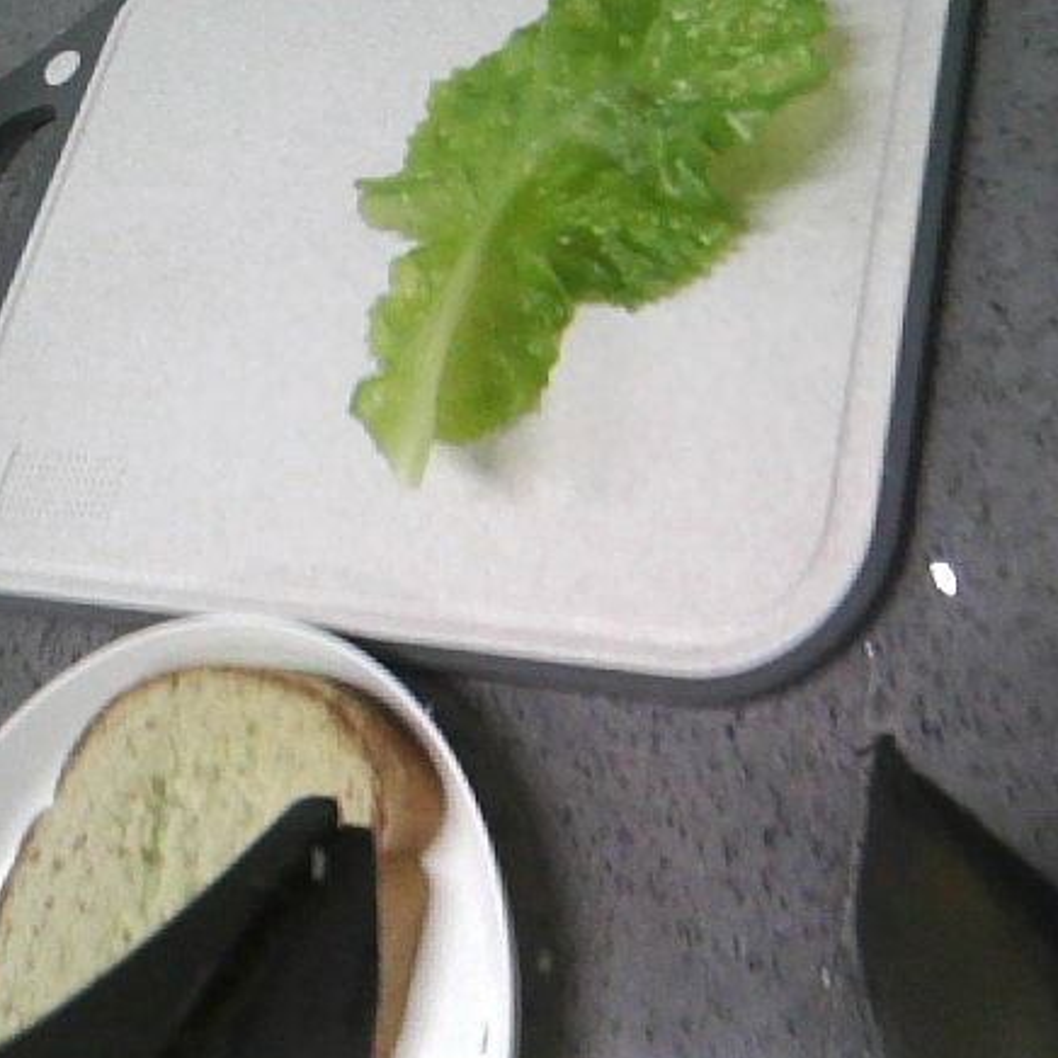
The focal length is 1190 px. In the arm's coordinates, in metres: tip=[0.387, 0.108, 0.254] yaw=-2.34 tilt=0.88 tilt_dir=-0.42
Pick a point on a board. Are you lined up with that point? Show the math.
Board: pixel (644, 527)
Going straight down, the gripper lands at: (895, 998)
Offset right in the image ≈ -0.042 m
Offset up in the image ≈ 0.104 m
Image right, in the arm's axes = (cos(yaw), sin(yaw)) = (cos(-2.34), sin(-2.34)) = (-0.696, -0.718)
Image up, in the arm's axes = (-sin(yaw), cos(yaw)) = (0.718, -0.696)
Move = offset right × image right + offset up × image up = -0.042 × (-0.696, -0.718) + 0.104 × (0.718, -0.696) = (0.104, -0.042) m
Goal = tip + move = (0.387, 0.108) + (0.104, -0.042) = (0.491, 0.066) m
Length of the move = √(0.104² + (-0.042)²) = 0.112 m
Lined up (within 0.02 m)? 0.112 ≥ 0.02, so no
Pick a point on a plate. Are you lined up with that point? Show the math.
Plate: pixel (462, 964)
Going straight down, the gripper lands at: (895, 998)
Offset right in the image ≈ -0.089 m
Offset up in the image ≈ 0.010 m
Image right, in the arm's axes = (cos(yaw), sin(yaw)) = (cos(-2.34), sin(-2.34)) = (-0.696, -0.718)
Image up, in the arm's axes = (-sin(yaw), cos(yaw)) = (0.718, -0.696)
Move = offset right × image right + offset up × image up = -0.089 × (-0.696, -0.718) + 0.010 × (0.718, -0.696) = (0.069, 0.057) m
Goal = tip + move = (0.387, 0.108) + (0.069, 0.057) = (0.456, 0.165) m
Length of the move = √(0.069² + 0.057²) = 0.089 m
Lined up (within 0.02 m)? 0.089 ≥ 0.02, so no
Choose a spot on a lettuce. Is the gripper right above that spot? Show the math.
Lettuce: pixel (559, 200)
Going straight down, the gripper lands at: (895, 998)
Offset right in the image ≈ -0.056 m
Offset up in the image ≈ 0.193 m
Image right, in the arm's axes = (cos(yaw), sin(yaw)) = (cos(-2.34), sin(-2.34)) = (-0.696, -0.718)
Image up, in the arm's axes = (-sin(yaw), cos(yaw)) = (0.718, -0.696)
Move = offset right × image right + offset up × image up = -0.056 × (-0.696, -0.718) + 0.193 × (0.718, -0.696) = (0.178, -0.094) m
Goal = tip + move = (0.387, 0.108) + (0.178, -0.094) = (0.565, 0.014) m
Length of the move = √(0.178² + (-0.094)²) = 0.201 m
Lined up (within 0.02 m)? 0.201 ≥ 0.02, so no
